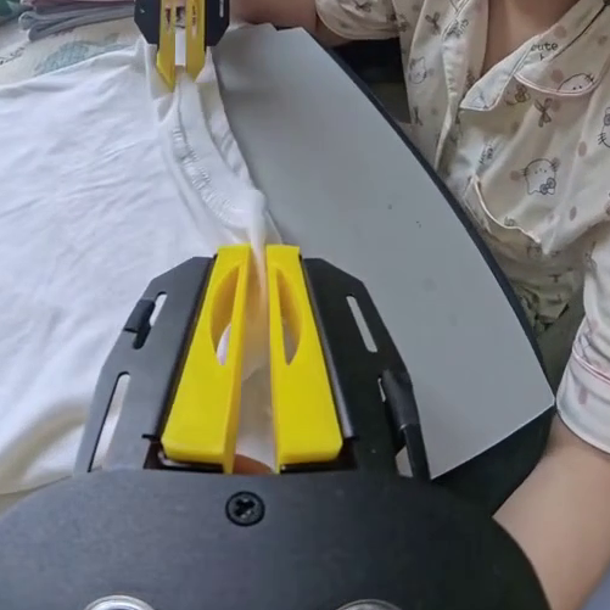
Prompt: Estimate, in the real 3D scene, the distance from pixel (95, 347) to pixel (163, 412).
A: 250 millimetres
B: 140 millimetres
Response: B: 140 millimetres

Prompt: What's the length of the vector from pixel (188, 298) to pixel (26, 356)?
A: 313 millimetres
B: 163 millimetres
Response: B: 163 millimetres

Prompt: So which is further, pixel (188, 298) or pixel (26, 356)?
A: pixel (188, 298)
B: pixel (26, 356)
Response: B: pixel (26, 356)

